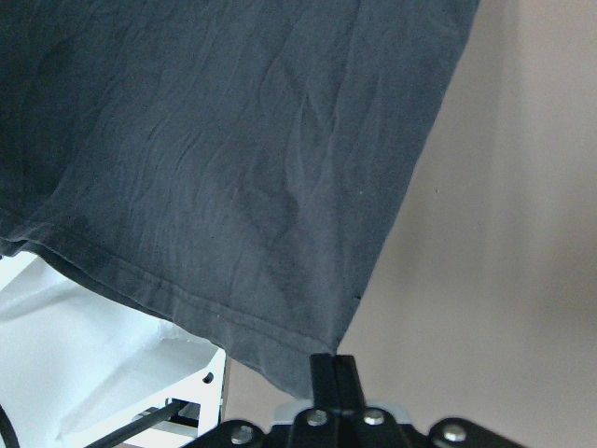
1. More than 70 cm between the camera and point [567, 289]?
No
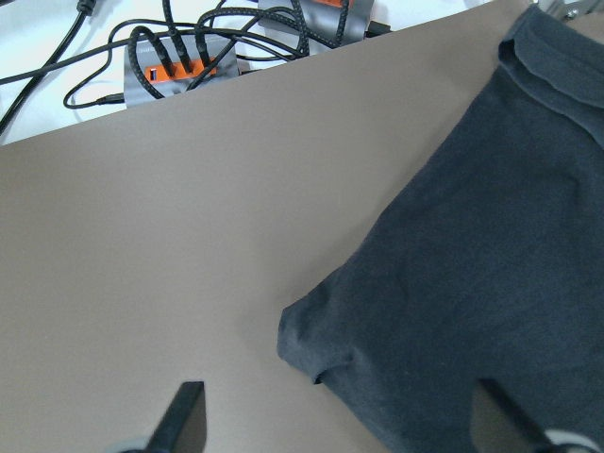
2. More than 20 cm between the camera and point [560, 107]?
Yes
